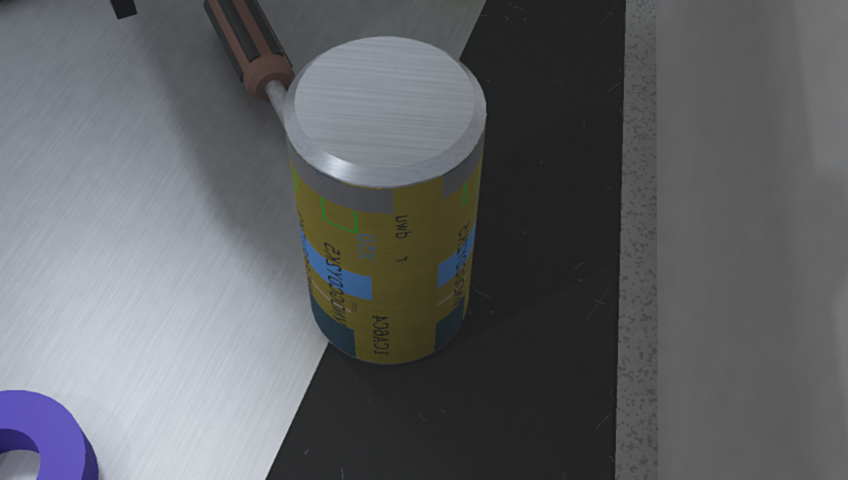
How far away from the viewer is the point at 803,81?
83.5 cm

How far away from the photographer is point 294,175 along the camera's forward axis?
0.323m

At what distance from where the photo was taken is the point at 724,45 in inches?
45.79

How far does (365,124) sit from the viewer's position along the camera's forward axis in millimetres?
307

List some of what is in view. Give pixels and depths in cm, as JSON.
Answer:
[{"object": "screwdriver", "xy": [252, 49], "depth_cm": 46.3}]

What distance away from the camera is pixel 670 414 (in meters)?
1.218

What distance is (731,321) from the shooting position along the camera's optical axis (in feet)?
3.209

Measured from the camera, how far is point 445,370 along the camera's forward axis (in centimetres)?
39.4

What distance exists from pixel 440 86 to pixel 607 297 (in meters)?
0.144

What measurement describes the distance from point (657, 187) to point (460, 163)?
1.267 m

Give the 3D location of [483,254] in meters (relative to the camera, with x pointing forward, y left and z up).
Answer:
(0.427, -0.026, -0.006)

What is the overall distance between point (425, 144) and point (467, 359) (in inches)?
4.89

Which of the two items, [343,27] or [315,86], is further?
[343,27]

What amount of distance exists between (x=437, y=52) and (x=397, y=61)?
14 mm

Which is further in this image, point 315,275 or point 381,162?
point 315,275

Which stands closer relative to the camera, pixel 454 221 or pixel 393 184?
pixel 393 184

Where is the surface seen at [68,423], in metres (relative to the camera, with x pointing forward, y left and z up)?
(0.357, 0.130, -0.067)

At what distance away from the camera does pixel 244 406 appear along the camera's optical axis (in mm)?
383
